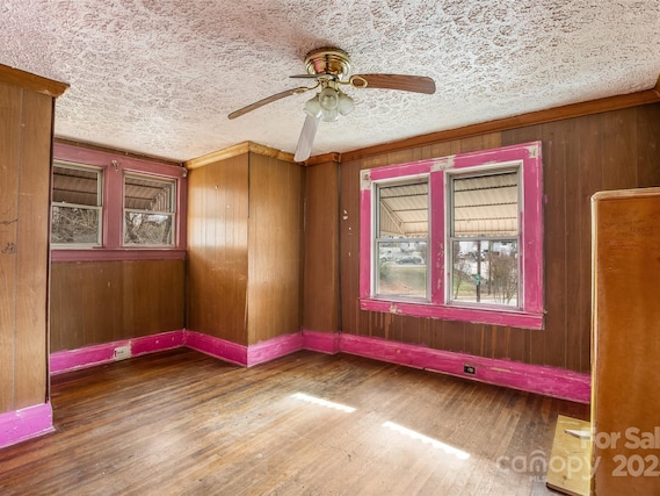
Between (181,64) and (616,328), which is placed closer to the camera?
(616,328)

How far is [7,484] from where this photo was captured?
1.99 meters

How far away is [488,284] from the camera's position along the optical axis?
3.66 meters

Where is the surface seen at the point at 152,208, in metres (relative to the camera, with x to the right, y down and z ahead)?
(-2.44, -0.54, 4.78)

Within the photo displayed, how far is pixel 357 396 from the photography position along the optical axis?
3.21 metres

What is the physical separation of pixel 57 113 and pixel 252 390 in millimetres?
3134

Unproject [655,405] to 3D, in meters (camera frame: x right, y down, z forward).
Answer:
(1.23, 0.60, 1.31)

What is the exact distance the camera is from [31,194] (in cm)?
256

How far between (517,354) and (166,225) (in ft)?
15.1

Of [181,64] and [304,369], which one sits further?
[304,369]

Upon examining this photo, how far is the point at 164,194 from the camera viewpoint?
4895 mm

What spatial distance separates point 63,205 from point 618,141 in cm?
557

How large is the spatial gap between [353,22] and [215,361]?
380 centimetres

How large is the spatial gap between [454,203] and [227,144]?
8.97 feet

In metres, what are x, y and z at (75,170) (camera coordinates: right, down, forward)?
(-3.00, -0.92, 4.09)

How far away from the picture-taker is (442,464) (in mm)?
2187

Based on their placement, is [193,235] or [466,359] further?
[193,235]

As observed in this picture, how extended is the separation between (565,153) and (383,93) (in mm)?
1798

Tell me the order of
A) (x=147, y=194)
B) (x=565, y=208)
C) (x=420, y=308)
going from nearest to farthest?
(x=565, y=208) → (x=420, y=308) → (x=147, y=194)

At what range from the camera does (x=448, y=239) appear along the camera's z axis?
381 cm

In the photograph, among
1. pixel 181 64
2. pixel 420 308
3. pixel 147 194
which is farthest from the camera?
pixel 147 194

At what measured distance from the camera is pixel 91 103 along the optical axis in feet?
9.72

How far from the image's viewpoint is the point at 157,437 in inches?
98.4
